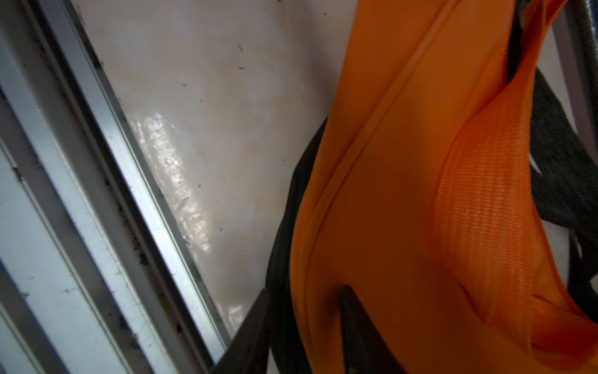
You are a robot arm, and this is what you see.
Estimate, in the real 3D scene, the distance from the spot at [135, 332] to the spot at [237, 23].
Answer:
Around 0.148 m, point to point.
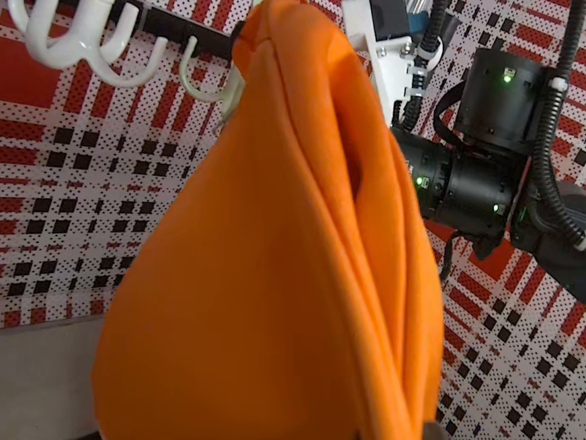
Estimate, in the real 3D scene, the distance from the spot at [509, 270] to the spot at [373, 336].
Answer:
Around 0.754 m, point to point.
